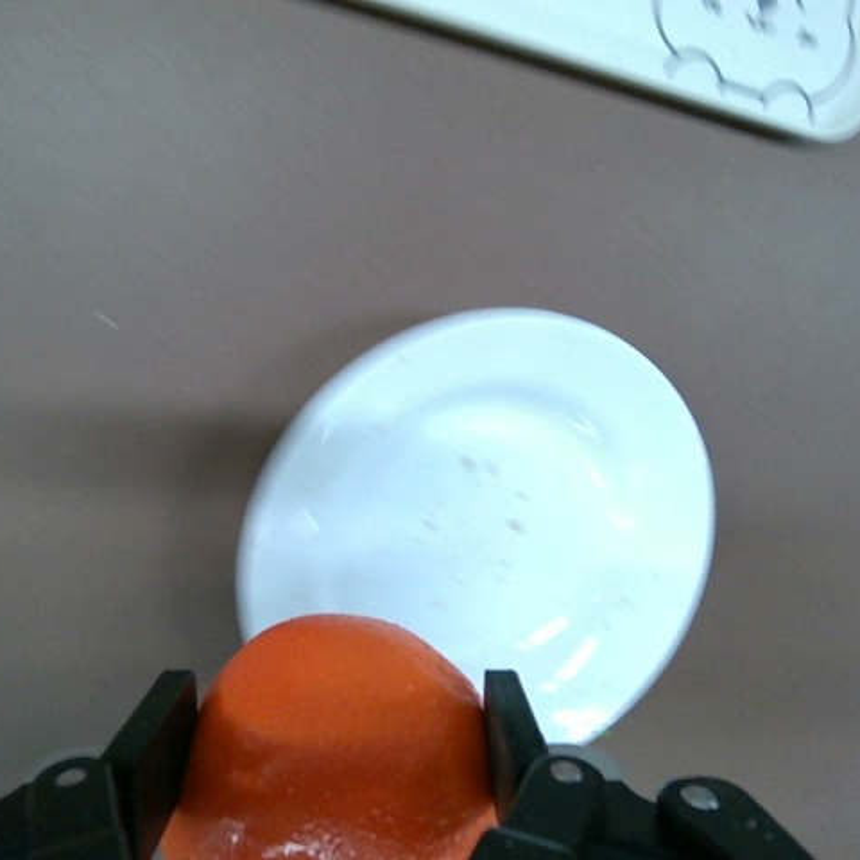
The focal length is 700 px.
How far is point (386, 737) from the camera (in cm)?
12.9
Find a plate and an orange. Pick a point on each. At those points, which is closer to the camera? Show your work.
Plate: pixel (493, 488), depth ≈ 33.2 cm
Orange: pixel (343, 742), depth ≈ 12.6 cm
Comparison: 12.6 < 33.2
Closer to the camera: orange
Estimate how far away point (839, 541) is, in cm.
41.7
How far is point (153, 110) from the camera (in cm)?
25.8
